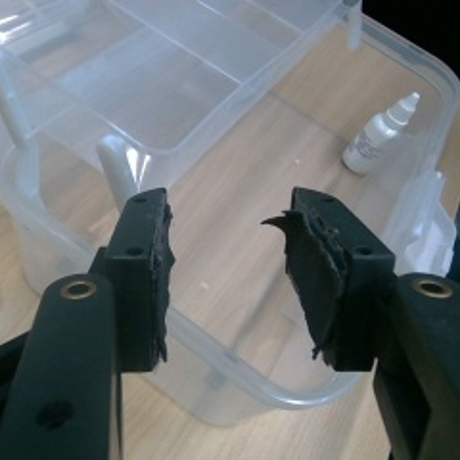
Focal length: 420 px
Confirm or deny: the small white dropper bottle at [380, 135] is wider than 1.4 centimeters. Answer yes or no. Yes.
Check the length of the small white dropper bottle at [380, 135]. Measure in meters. Approximately 0.082 meters.
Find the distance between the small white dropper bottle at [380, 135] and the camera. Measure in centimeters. Approximately 35.7 centimeters.
